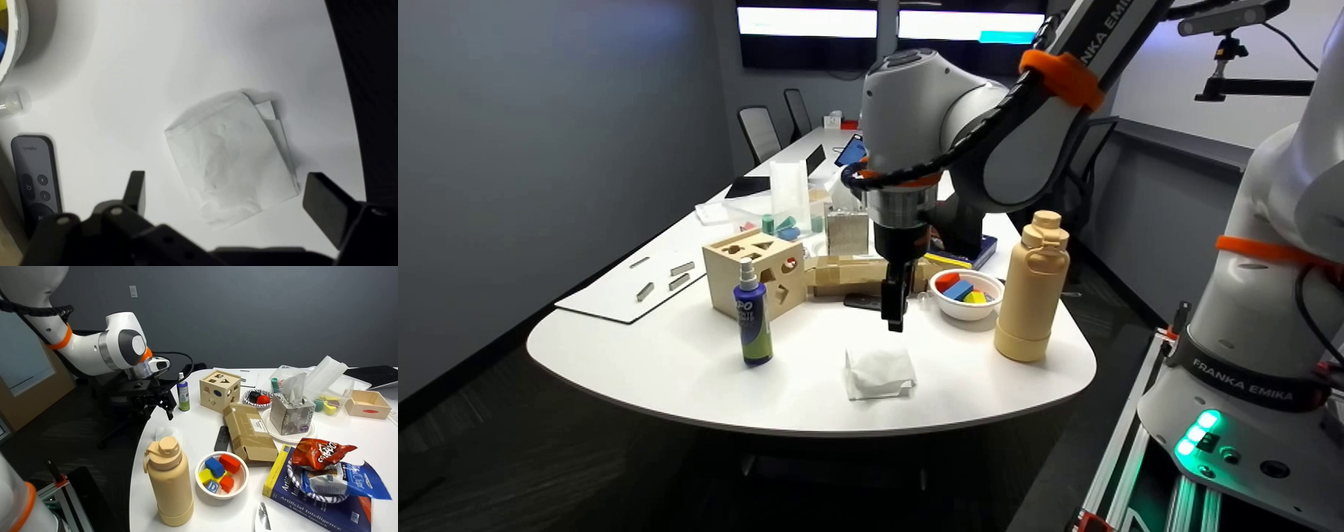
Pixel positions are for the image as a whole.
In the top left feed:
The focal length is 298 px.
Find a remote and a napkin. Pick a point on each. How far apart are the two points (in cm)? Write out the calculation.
Remote: at (35, 178), depth ≈ 33.8 cm
Napkin: at (233, 158), depth ≈ 26.8 cm
Difference across the image ≈ 21.0 cm
Depth difference = 33.8 - 26.8 = 7.0 cm
Distance = √(difference across the image² + depth difference²) = √(21.0² + 7.0²) = 22.1 cm
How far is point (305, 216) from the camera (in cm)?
30.2
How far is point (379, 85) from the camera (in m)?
0.904
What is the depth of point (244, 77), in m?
0.268
